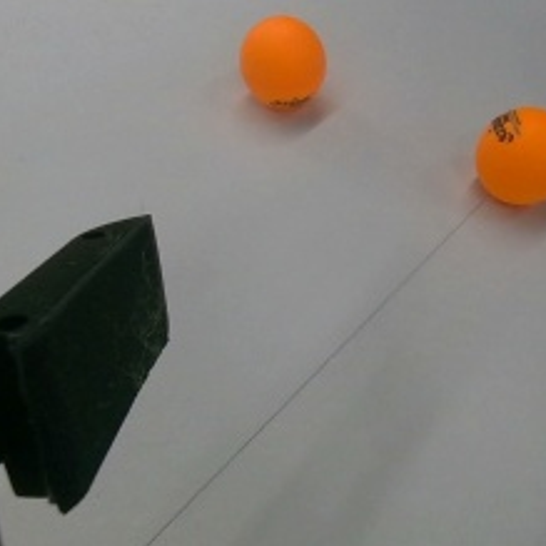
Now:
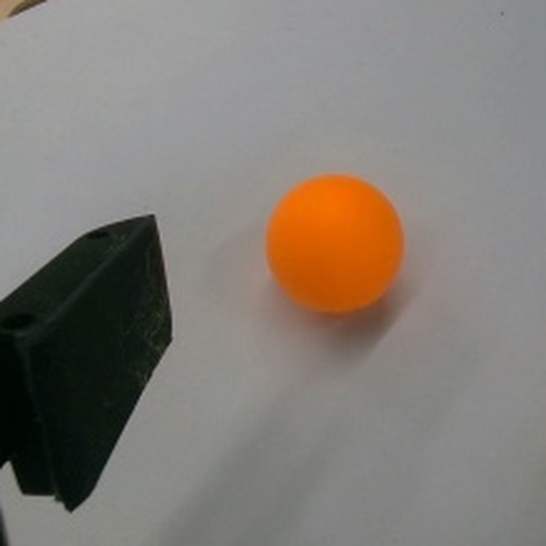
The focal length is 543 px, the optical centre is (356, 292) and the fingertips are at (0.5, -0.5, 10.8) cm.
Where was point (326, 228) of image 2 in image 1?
[273, 40]
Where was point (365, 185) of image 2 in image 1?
[298, 20]
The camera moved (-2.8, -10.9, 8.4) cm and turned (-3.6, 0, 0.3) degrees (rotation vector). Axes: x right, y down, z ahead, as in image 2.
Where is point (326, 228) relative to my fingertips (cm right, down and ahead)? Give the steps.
Match in image 1: (273, 40)
Lens distortion: small
Corrected for the turn = (273, 40) rotated by (3.6, 0, -0.3) degrees = (269, -2)
Disparity in y = -2 - 228 = -230 px
Pixels from centre = -2 - 292 = -294 px
Depth = (focal length × move down - pixels from centre × move ahead) / disparity = (543 × (-10.9) - (-294) × 8.4) / (-230) = (-5918.7 - (-2469.6)) / (-230) = -3449.1 / (-230) = 15.0 cm
Right of the camera = (x - centre x) × depth / focal length = (326 - 356) × 15.0 / 543 = -0.8 cm
Down from the camera = (y - centre y) × depth / focal length = (228 - 292) × 15.0 / 543 = -1.8 cm
Offset = (right, down, depth) - fingertips = (-0.8, -1.8, 15.0) - (0.5, -0.5, 10.8) = (-1.3, -1.3, 4.2) cm
Is that point where the fingertips would close? no
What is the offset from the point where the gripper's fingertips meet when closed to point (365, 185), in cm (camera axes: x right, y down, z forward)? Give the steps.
Match in image 1: (298, 20)
Lens distortion: small
Corrected for the turn = (298, 20) rotated by (3.6, 0, -0.3) degrees = (294, -24)
Disparity in y = -24 - 185 = -209 px
Pixels from centre = -24 - 292 = -316 px
Depth = (focal length × move down - pixels from centre × move ahead) / disparity = (543 × (-10.9) - (-316) × 8.4) / (-209) = (-5918.7 - (-2654.4)) / (-209) = -3264.3 / (-209) = 15.6 cm
Right of the camera = (x - centre x) × depth / focal length = (365 - 356) × 15.6 / 543 = 0.3 cm
Down from the camera = (y - centre y) × depth / focal length = (185 - 292) × 15.6 / 543 = -3.1 cm
Offset = (right, down, depth) - fingertips = (0.3, -3.1, 15.6) - (0.5, -0.5, 10.8) = (-0.2, -2.6, 4.8) cm
Is that point where the fingertips would close? no
